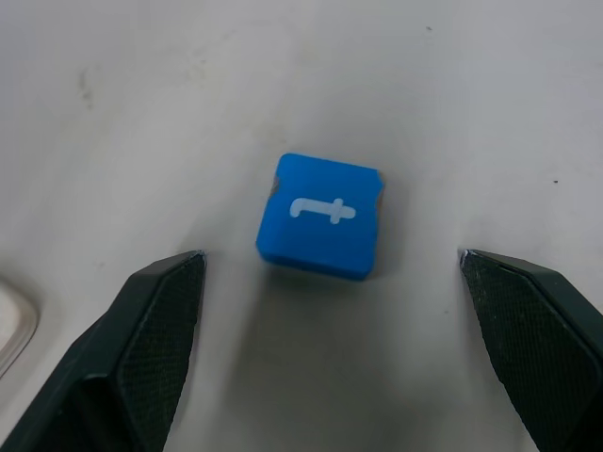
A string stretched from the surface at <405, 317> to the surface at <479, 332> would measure 1.9cm.
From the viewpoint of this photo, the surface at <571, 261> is 10.4cm away.
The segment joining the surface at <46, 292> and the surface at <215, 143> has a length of 6.4cm.
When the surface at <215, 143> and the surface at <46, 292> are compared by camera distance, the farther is the surface at <215, 143>.
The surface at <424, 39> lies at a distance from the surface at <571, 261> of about 8.9cm.
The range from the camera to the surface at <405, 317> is 9.7cm.
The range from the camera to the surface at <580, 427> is 6.2cm.
